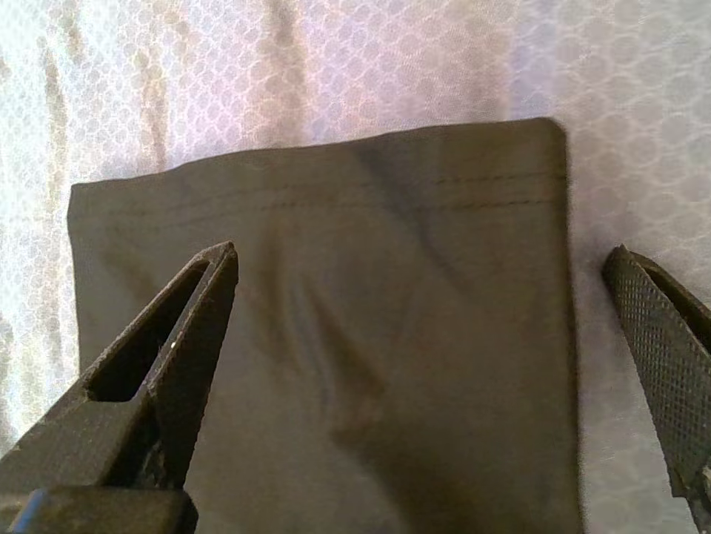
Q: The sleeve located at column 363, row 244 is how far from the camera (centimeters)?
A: About 13.3 cm.
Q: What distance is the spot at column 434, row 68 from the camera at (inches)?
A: About 5.0 in.
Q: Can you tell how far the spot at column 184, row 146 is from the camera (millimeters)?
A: About 179 mm.
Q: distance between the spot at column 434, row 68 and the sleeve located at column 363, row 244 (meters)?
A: About 0.051 m.
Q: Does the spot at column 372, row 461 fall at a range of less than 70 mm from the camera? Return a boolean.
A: False
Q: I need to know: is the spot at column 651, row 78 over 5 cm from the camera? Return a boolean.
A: True
